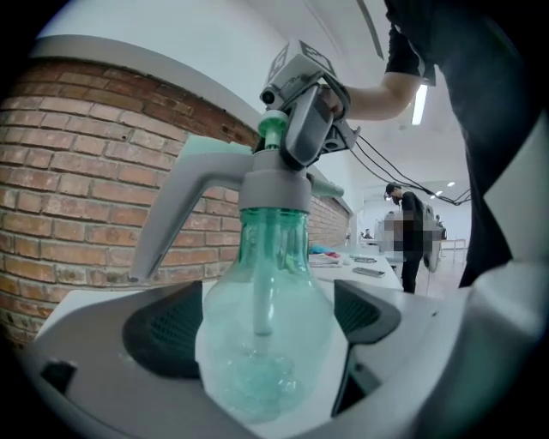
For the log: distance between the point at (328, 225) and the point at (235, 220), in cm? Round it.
Best guess: 129 centimeters.
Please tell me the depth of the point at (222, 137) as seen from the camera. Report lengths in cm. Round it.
Maybe 47 centimeters.
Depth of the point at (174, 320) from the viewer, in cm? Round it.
Somewhere near 5 centimeters.
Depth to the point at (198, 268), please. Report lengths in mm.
I'd estimate 387 millimeters.
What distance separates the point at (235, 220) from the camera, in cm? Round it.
52 centimeters, roughly.
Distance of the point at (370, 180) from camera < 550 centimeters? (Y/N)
Y
